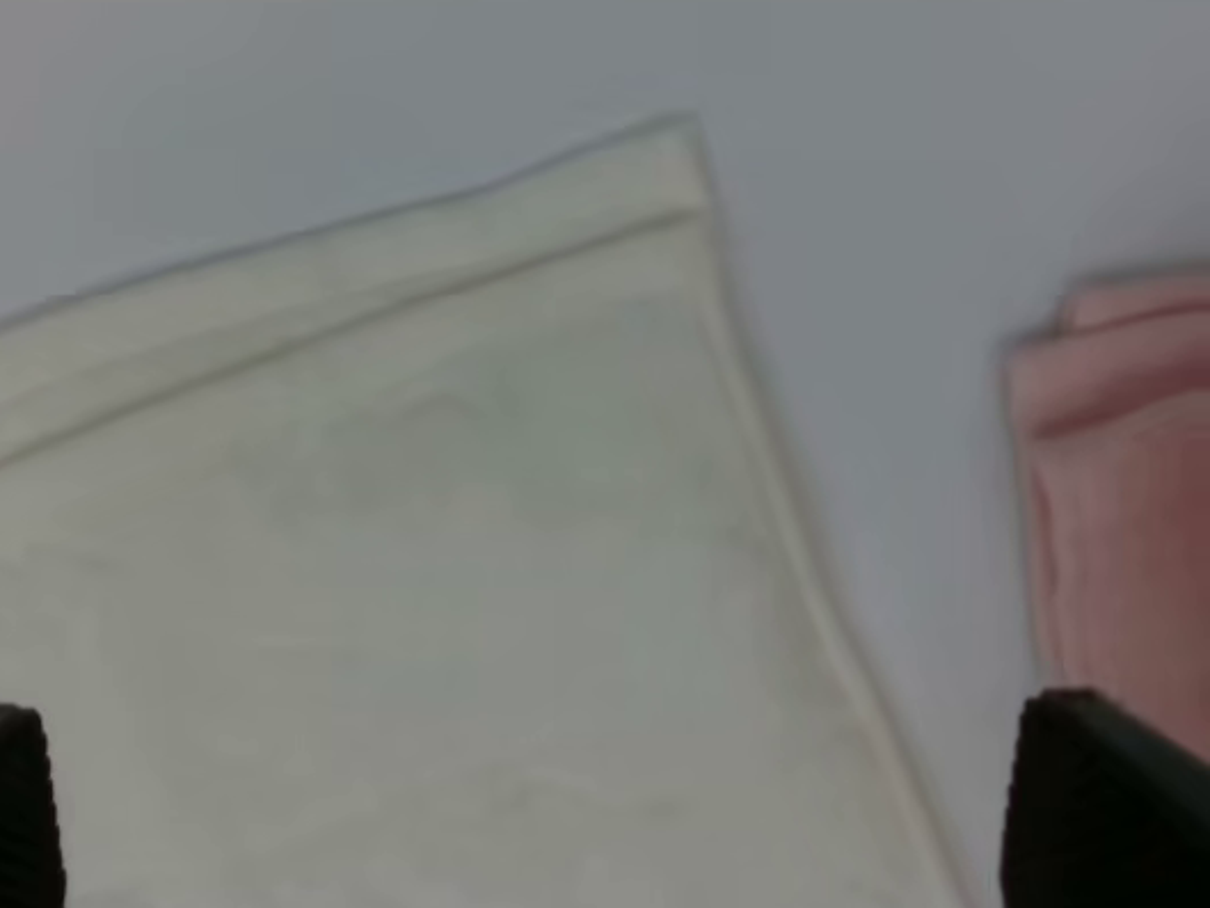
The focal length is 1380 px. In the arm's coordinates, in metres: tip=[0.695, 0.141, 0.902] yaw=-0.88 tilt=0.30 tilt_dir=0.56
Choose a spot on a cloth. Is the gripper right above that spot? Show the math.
Cloth: pixel (378, 547)
Spot straight below the gripper: (471, 467)
Gap right in the image ≈ -0.020 m
Gap up in the image ≈ -0.017 m
Image right, in the arm's axes = (cos(yaw), sin(yaw)) = (cos(-0.88), sin(-0.88)) = (0.637, -0.771)
Image up, in the arm's axes = (-sin(yaw), cos(yaw)) = (0.771, 0.637)
Move = gap right × image right + gap up × image up = -0.020 × (0.637, -0.771) + (-0.017) × (0.771, 0.637) = (-0.026, 0.005) m
New position = tip + move = (0.695, 0.141) + (-0.026, 0.005) = (0.669, 0.146) m
Distance to move = √((-0.026)² + 0.005²) = 0.026 m
Lined up (within 0.02 m)? 0.026 ≥ 0.02, so no
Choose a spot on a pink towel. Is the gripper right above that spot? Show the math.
Pink towel: pixel (1110, 399)
Spot straight below the gripper: (471, 467)
Gap right in the image ≈ 0.129 m
Gap up in the image ≈ 0.015 m
Image right, in the arm's axes = (cos(yaw), sin(yaw)) = (cos(-0.88), sin(-0.88)) = (0.637, -0.771)
Image up, in the arm's axes = (-sin(yaw), cos(yaw)) = (0.771, 0.637)
Move = gap right × image right + gap up × image up = 0.129 × (0.637, -0.771) + 0.015 × (0.771, 0.637) = (0.094, -0.090) m
New position = tip + move = (0.695, 0.141) + (0.094, -0.090) = (0.789, 0.051) m
Distance to move = √(0.094² + (-0.090)²) = 0.130 m
Lined up (within 0.02 m)? 0.130 ≥ 0.02, so no
